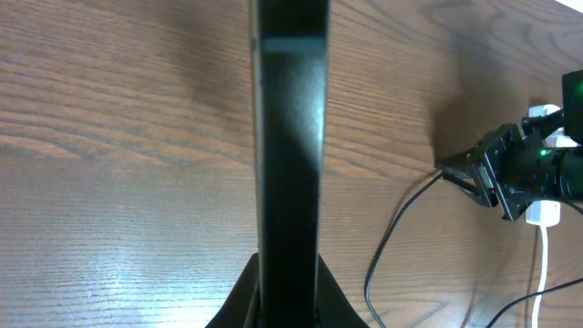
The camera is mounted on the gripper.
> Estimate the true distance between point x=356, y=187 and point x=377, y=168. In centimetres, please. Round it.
4
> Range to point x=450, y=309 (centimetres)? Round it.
44
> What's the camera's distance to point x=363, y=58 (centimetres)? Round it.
38
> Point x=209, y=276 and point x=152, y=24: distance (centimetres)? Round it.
26
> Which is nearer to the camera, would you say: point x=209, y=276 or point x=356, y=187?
point x=209, y=276
